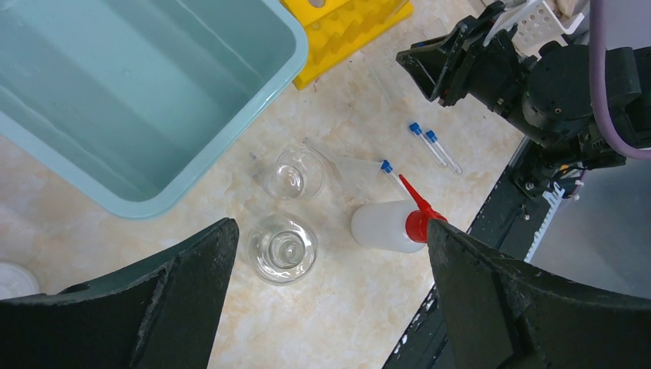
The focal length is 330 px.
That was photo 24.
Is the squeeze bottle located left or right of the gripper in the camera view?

right

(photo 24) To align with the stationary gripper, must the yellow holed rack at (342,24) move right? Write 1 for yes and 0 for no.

0

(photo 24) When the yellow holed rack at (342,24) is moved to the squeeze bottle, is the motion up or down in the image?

down

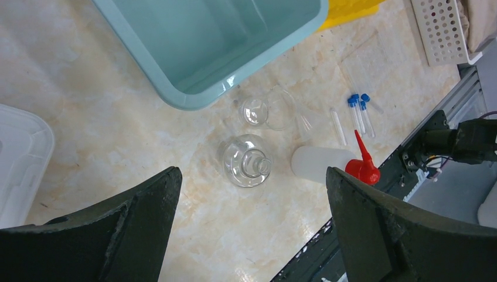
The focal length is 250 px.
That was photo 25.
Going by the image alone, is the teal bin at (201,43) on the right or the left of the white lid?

right

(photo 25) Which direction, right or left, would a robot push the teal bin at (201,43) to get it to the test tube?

right

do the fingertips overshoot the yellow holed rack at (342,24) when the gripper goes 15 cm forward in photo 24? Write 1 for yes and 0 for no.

0

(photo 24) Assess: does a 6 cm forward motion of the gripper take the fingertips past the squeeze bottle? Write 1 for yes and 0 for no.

0

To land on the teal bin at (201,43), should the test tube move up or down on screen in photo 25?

up

